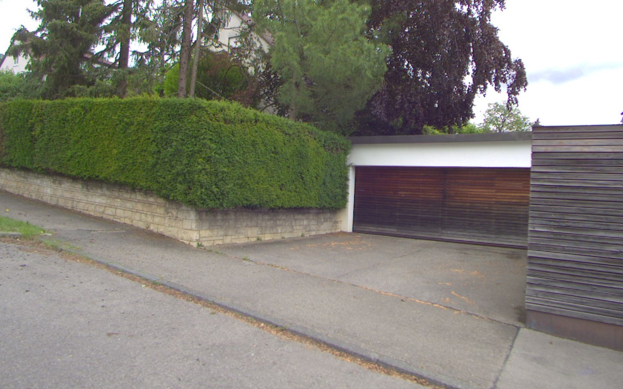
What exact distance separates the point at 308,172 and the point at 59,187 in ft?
19.7

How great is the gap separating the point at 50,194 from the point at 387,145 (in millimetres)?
8662

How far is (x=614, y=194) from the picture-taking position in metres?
4.24

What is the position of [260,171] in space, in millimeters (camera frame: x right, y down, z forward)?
(-1020, -446, 8477)

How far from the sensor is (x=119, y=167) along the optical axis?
8.58 m

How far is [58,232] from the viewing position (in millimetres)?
7430

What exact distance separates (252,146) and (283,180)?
3.99 ft

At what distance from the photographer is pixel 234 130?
7814 millimetres

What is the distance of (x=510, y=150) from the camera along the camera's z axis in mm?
9753

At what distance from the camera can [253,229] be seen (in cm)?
906

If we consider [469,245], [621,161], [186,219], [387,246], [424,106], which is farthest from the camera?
[424,106]

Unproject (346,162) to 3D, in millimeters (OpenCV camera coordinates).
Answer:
(1037, -887, 12064)

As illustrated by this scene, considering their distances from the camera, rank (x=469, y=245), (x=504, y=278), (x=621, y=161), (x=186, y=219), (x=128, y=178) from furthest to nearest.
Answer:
1. (x=469, y=245)
2. (x=128, y=178)
3. (x=186, y=219)
4. (x=504, y=278)
5. (x=621, y=161)

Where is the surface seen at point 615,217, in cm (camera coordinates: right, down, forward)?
(325, 24, 424)

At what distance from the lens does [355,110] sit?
38.6 feet

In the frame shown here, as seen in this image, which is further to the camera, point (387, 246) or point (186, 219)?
point (387, 246)

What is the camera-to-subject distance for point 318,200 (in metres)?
10.6

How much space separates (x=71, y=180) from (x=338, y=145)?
21.4 ft

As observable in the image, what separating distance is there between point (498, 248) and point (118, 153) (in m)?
8.74

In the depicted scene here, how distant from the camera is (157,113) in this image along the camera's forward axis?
26.0ft

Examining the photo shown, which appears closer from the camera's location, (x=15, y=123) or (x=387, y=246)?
(x=387, y=246)

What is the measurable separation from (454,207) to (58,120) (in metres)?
9.60
